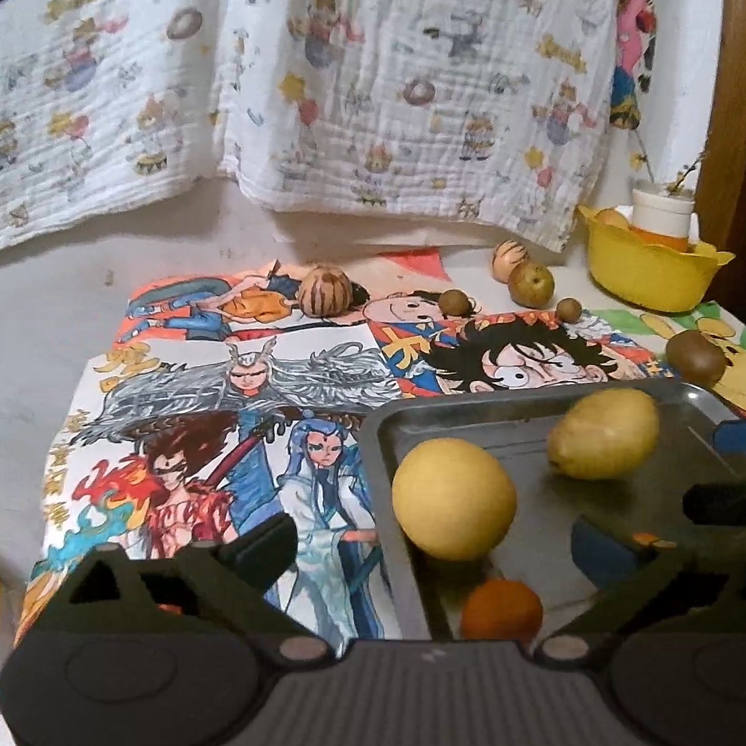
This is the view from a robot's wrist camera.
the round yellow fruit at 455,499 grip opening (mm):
58
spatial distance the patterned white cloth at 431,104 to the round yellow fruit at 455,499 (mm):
432
